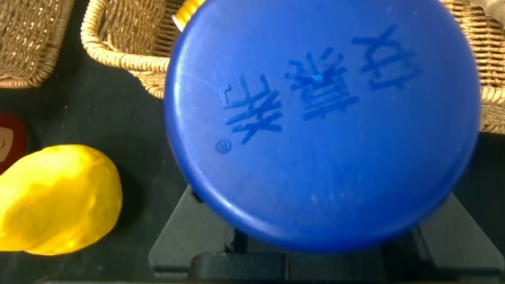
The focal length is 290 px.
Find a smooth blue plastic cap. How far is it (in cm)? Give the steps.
Pixel: (322, 84)
Edge pixels: (165, 106), (479, 106)
Size in the image = 479 - 165 = 314 px
Actual size ~ 6.6 cm
Distance = focal length * actual size / size in the image = 290 * 6.6 / 314 = 6.1 cm
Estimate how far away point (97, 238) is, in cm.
19.6
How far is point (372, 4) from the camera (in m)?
0.064
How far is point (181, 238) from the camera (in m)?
0.072
